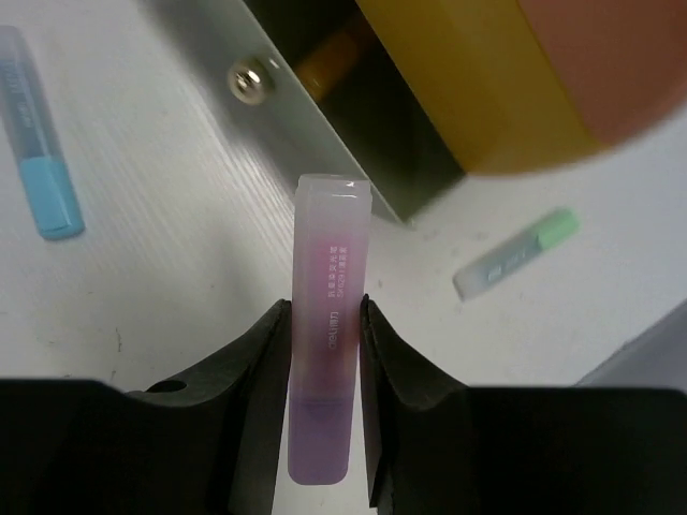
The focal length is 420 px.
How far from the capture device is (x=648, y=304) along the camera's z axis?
1.286 feet

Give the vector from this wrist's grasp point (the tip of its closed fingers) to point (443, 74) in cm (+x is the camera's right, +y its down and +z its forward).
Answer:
(4.9, -9.7, 2.8)

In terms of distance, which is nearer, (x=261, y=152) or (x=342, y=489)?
(x=261, y=152)

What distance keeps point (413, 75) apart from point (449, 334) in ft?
0.682

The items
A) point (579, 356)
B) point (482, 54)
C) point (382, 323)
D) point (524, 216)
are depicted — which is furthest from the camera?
point (579, 356)

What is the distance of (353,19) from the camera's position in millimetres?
259

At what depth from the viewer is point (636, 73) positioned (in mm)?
120

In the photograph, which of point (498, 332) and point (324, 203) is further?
point (498, 332)

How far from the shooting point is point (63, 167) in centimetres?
24.7

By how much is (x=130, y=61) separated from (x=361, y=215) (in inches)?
8.46

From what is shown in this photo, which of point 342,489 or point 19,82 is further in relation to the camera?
point 342,489

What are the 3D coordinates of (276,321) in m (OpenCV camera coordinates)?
(-0.019, 0.016, 0.121)

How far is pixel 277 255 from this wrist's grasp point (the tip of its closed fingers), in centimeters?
15.0

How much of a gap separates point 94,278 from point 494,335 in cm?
29.7

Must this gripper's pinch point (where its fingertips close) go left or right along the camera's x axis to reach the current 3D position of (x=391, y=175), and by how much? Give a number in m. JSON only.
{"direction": "right", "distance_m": 0.032}

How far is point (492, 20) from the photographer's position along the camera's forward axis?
14.2 cm

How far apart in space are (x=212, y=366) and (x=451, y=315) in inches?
10.69

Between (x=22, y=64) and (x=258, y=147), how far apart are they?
13.8 centimetres

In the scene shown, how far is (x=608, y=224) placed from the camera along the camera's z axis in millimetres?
371

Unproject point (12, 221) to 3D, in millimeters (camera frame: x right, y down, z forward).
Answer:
(-197, -25, 246)

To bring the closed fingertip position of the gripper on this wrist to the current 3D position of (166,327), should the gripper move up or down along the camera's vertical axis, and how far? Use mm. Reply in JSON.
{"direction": "down", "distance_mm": 25}

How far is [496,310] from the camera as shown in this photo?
13.60 inches

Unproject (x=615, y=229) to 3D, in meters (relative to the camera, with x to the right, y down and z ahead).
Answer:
(0.244, -0.031, 0.374)

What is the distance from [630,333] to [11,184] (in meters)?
0.498

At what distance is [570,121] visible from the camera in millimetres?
147

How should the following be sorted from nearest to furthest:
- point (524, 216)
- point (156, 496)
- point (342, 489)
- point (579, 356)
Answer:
point (156, 496), point (342, 489), point (524, 216), point (579, 356)

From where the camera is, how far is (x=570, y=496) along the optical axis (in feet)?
0.095
